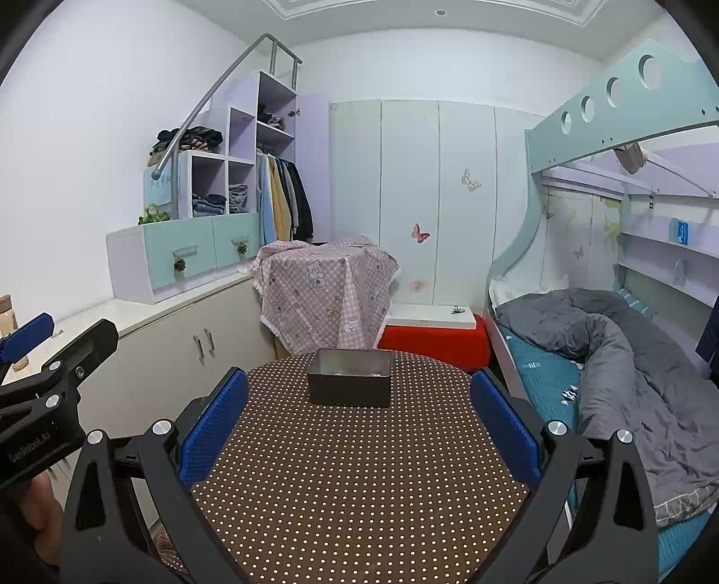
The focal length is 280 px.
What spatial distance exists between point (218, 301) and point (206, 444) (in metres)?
1.089

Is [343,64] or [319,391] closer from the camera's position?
[319,391]

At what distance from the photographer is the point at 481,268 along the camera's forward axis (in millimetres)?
1748

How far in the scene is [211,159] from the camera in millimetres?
1021

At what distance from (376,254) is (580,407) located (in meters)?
1.285

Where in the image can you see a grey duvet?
(628, 359)

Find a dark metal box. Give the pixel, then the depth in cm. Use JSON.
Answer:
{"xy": [350, 378], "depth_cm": 43.8}

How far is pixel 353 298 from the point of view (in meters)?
1.206

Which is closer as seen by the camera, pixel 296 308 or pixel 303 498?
pixel 303 498

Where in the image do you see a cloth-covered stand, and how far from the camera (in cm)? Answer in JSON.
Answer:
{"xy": [324, 292], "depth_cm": 125.3}

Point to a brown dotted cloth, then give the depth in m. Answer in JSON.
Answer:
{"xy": [359, 471], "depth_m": 0.317}

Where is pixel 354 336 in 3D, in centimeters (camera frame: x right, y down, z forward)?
(-1.8, 18.9, 120.3)

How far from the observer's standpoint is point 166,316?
2.494 feet

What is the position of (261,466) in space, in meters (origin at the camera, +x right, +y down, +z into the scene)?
(-0.134, 0.241, 0.313)

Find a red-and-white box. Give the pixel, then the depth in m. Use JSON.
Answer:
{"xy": [431, 332], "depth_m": 1.584}

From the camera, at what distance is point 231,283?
110.6cm

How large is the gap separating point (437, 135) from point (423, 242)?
0.746 m

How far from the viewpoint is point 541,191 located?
1482 mm

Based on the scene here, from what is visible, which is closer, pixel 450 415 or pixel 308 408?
pixel 450 415

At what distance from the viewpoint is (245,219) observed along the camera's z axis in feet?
4.221

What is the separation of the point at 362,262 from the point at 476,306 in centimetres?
94.5

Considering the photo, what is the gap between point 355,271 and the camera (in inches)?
49.98
